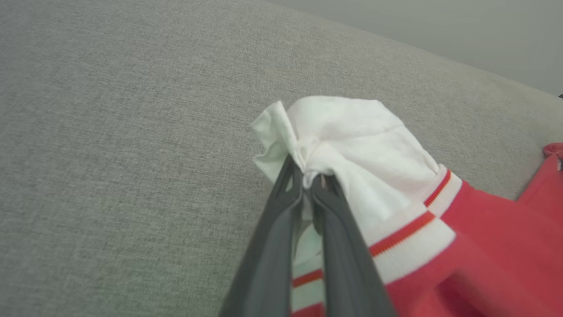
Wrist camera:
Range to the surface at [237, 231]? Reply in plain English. The surface at [237, 231] is at a depth of 13.3 centimeters.
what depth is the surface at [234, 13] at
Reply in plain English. The distance between the lens and the surface at [234, 13] is 26.0 centimeters.
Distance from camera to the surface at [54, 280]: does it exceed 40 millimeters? Yes.
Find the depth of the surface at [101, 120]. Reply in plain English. The distance from the camera to the surface at [101, 120] is 15.0 centimeters.
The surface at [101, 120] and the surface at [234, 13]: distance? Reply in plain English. The surface at [101, 120] and the surface at [234, 13] are 18.0 centimeters apart.
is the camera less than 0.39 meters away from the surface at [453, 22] No.
